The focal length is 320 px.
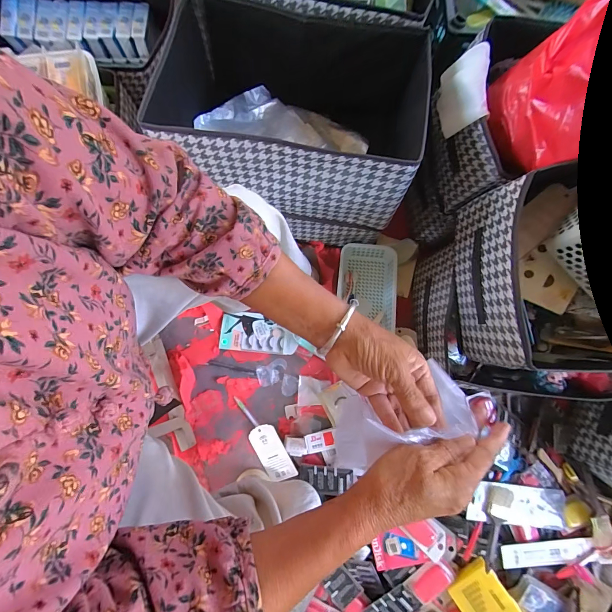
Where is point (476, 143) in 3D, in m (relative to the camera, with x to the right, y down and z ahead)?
(0.288, -0.274, 0.543)

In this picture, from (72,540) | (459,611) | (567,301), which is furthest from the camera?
(459,611)

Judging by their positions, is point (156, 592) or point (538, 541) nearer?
point (156, 592)

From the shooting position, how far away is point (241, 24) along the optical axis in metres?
0.570

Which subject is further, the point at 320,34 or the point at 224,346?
the point at 224,346

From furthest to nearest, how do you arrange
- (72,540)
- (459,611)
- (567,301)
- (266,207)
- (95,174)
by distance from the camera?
1. (459,611)
2. (567,301)
3. (266,207)
4. (72,540)
5. (95,174)

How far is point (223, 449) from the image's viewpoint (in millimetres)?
715

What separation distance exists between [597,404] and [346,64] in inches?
34.67

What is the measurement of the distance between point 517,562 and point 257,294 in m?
0.744

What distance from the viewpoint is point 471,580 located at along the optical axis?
59.7cm

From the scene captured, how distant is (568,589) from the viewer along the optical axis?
24.06 inches

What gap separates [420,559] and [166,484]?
54.0 cm

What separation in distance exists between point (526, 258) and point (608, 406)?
1.377 ft

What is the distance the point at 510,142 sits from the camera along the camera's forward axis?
540 millimetres

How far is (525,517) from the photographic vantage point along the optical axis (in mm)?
623

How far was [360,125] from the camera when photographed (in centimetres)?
73.7

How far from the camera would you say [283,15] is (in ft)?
1.796

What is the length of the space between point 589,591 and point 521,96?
0.878 meters

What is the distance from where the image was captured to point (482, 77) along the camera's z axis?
52.4 centimetres

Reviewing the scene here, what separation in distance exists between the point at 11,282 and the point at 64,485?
4.89 inches

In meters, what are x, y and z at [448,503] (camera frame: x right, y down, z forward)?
(0.107, 0.149, 0.244)

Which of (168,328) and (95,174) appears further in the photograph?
(168,328)

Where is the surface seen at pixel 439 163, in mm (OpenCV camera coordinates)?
(279, -297, 672)
